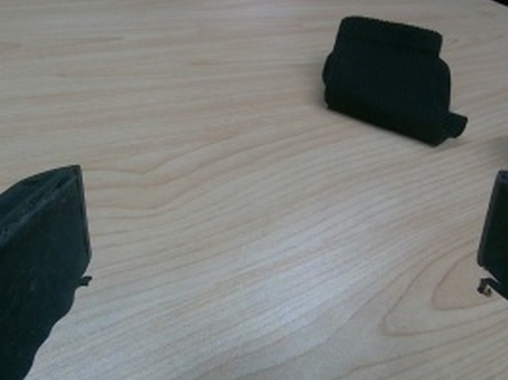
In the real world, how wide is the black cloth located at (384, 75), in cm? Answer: 7.9
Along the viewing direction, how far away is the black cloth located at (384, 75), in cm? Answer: 27.2
